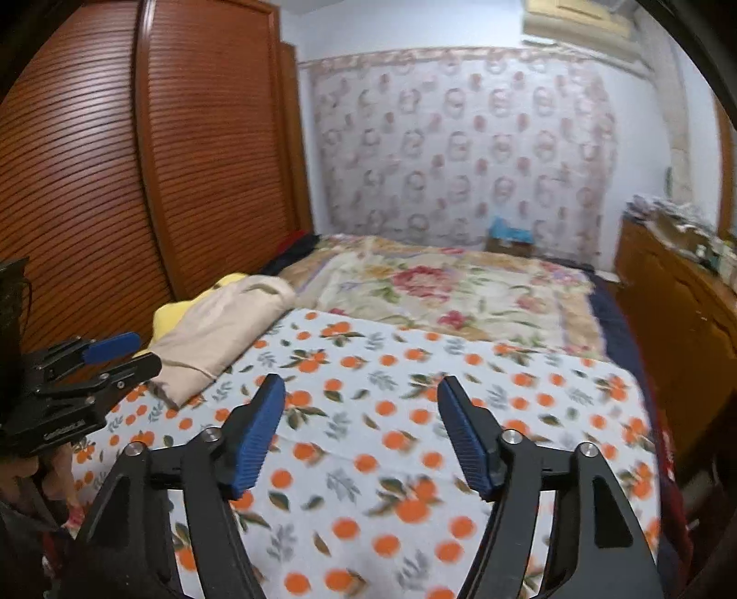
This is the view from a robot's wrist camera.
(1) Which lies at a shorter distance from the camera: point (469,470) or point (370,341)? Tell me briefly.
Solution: In the depth comparison of point (469,470) and point (370,341), the closer one is point (469,470).
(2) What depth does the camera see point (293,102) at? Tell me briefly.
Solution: From the viewpoint of this photo, point (293,102) is 167 cm away.
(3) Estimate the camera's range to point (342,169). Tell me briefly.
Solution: The range from the camera to point (342,169) is 204 cm.
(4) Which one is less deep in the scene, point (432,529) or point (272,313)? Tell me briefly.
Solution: In the comparison between point (432,529) and point (272,313), the closer to the camera is point (432,529).
